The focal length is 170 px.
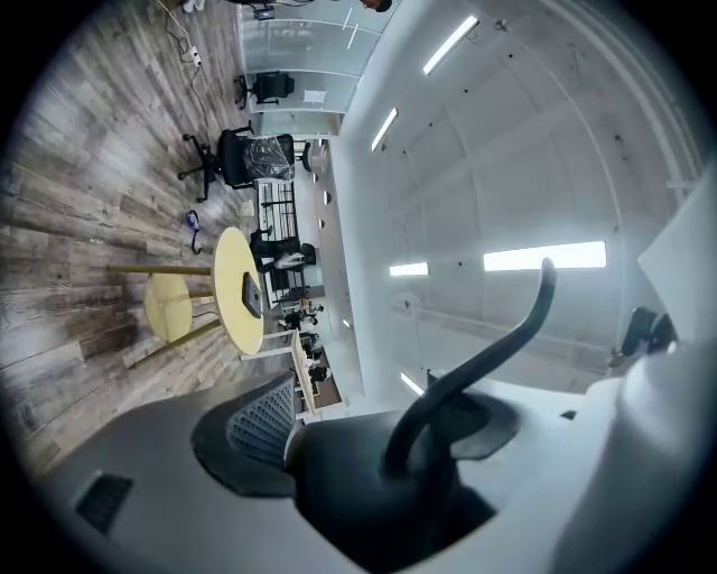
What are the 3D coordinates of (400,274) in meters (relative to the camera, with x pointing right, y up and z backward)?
(0.853, 0.297, -3.545)

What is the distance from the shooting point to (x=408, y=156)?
3.866 m

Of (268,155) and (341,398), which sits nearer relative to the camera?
(268,155)

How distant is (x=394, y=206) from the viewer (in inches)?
192.55

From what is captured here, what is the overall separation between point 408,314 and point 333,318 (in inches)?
137.03

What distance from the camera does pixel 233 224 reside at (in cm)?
241.3

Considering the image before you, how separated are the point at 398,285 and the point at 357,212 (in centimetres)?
260.7

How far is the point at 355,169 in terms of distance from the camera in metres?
4.942

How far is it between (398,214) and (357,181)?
1.774 meters

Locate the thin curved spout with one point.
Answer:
[482, 359]

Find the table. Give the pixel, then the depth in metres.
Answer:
(232, 325), 0.563 metres

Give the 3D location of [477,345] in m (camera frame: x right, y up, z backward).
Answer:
(2.192, -1.083, -2.710)

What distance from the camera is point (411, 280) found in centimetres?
457.6

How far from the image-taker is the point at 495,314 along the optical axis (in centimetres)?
243.8

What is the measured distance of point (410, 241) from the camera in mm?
4529

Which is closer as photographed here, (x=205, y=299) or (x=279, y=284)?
(x=205, y=299)

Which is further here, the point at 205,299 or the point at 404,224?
the point at 404,224

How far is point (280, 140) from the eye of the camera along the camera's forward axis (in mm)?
1523

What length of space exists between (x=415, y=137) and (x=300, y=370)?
18.619 ft
